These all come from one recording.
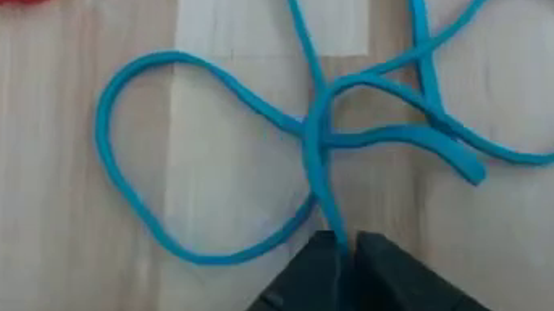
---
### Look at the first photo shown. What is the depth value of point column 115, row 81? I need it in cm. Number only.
10.9

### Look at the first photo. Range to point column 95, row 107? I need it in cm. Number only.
11.0

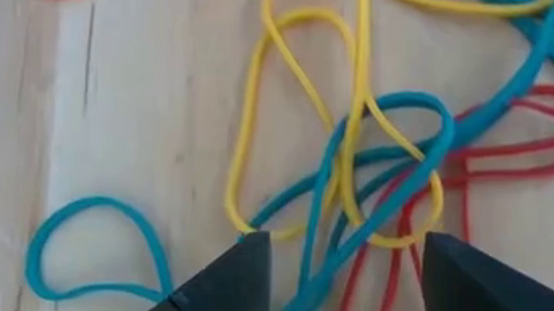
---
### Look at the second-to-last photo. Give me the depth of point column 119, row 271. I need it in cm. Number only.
10.5

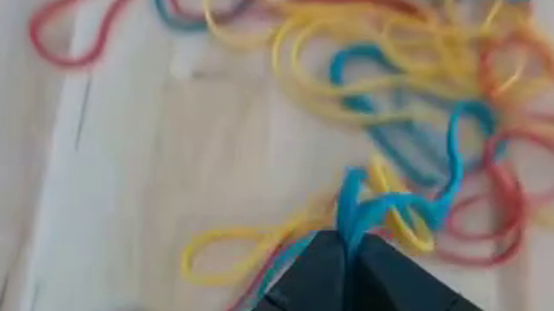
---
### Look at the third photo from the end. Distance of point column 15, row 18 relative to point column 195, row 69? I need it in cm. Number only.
4.1

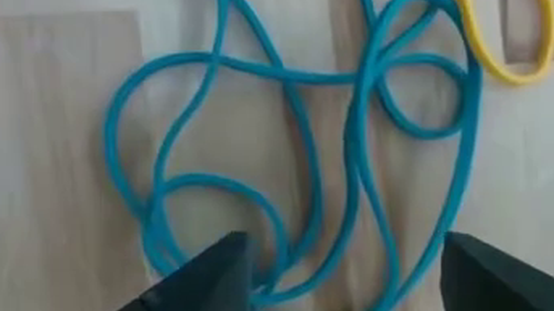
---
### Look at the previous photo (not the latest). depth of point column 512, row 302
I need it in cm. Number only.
18.9

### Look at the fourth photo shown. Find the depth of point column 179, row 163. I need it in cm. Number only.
12.4

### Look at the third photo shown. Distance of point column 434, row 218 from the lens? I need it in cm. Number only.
20.0

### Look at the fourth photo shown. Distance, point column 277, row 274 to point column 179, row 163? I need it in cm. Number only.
3.5

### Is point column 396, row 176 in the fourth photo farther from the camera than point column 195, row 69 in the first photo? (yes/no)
Yes.

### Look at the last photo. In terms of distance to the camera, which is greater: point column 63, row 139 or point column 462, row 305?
point column 63, row 139

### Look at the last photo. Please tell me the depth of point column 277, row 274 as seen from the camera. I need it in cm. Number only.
12.7

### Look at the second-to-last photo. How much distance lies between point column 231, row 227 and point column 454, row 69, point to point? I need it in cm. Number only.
11.4

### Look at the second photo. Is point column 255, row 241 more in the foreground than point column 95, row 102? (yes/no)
Yes.

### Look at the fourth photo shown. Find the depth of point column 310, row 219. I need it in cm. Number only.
12.8

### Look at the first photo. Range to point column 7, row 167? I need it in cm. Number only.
11.1

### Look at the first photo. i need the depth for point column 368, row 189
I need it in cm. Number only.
10.2

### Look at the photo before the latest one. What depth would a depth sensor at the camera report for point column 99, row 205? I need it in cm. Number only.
21.3

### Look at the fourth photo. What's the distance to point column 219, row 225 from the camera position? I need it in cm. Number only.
12.6

